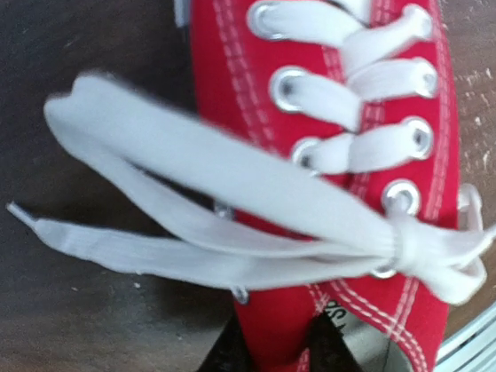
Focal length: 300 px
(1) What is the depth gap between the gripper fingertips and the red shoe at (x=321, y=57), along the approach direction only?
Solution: 0.006 m
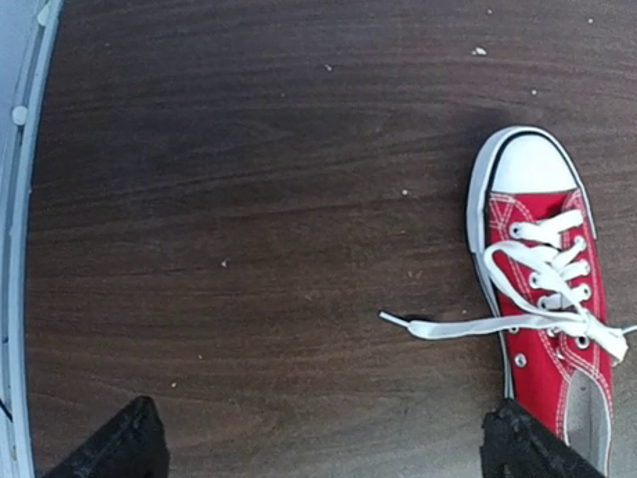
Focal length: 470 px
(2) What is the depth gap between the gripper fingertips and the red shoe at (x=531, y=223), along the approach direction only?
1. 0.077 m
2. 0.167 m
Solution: 2
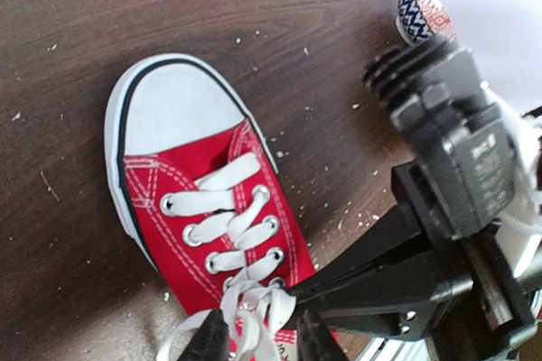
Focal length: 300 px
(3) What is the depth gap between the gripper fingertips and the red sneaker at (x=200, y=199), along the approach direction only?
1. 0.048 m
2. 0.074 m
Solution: 1
